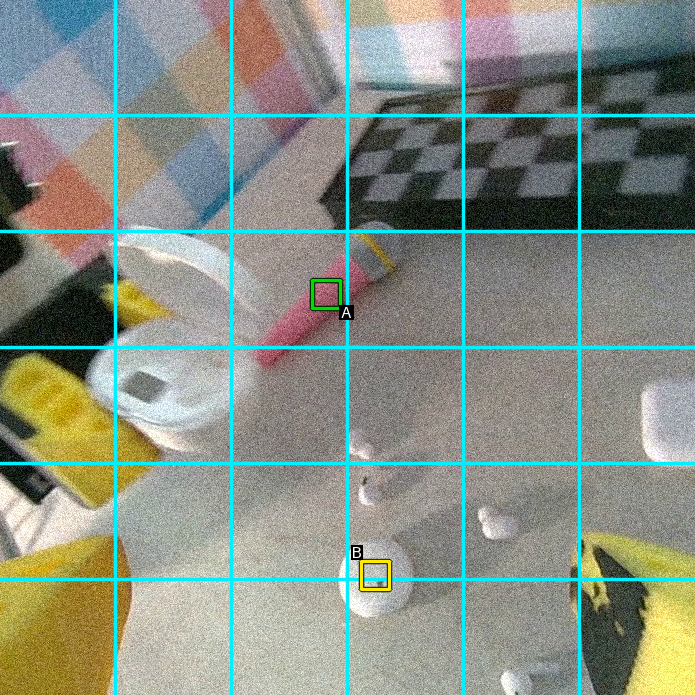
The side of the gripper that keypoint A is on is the left.
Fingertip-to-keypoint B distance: 28.5 centimetres.
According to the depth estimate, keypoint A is 53.3 centimetres from the camera.
